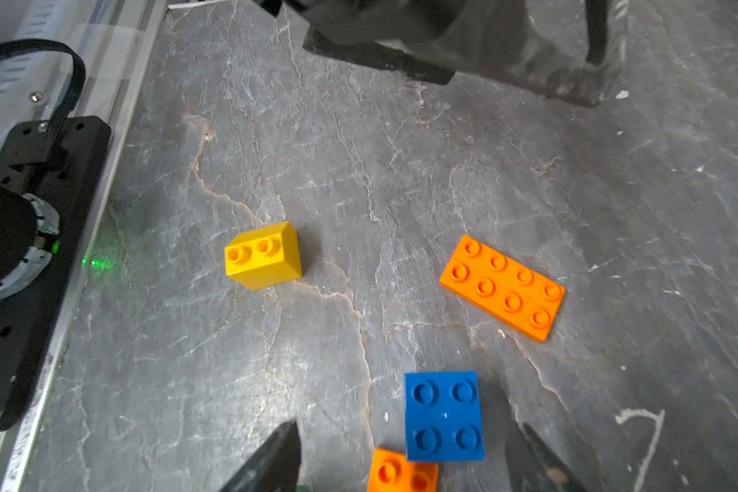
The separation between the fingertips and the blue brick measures 4.3 cm.
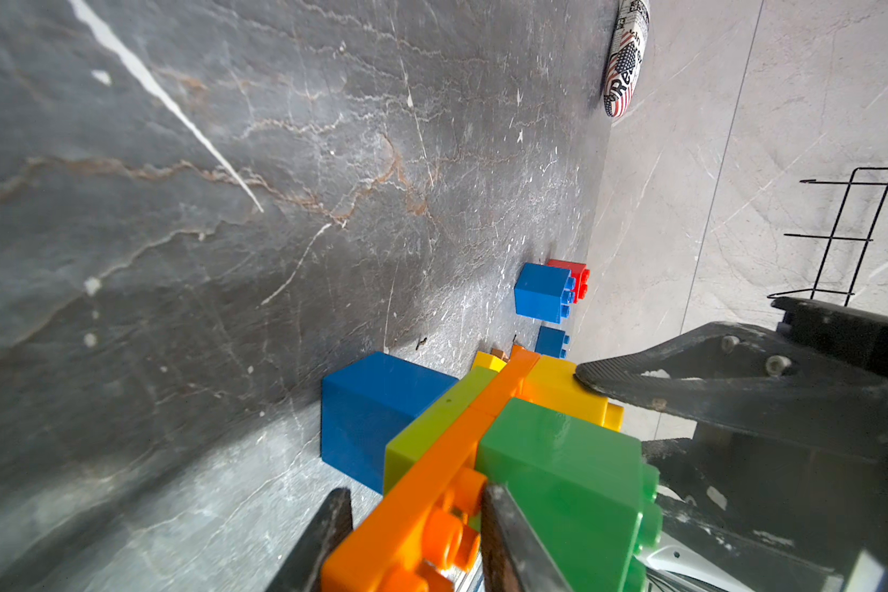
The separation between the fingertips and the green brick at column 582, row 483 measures 4.3 cm.
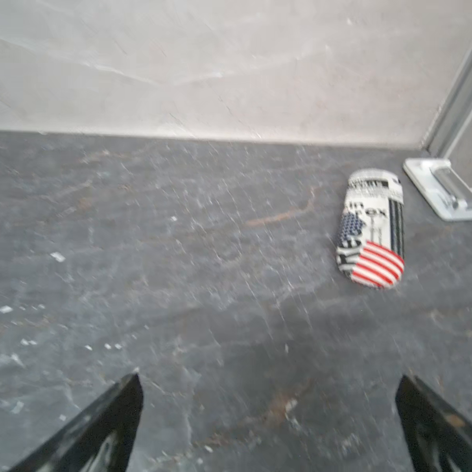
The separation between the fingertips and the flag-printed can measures 17.8 cm.
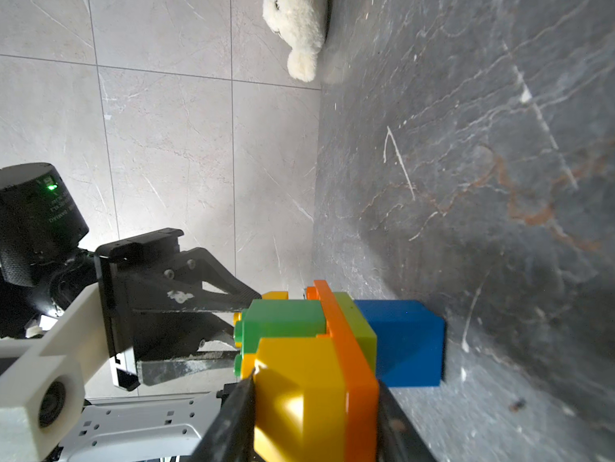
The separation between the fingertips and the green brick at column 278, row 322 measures 3.4 cm.
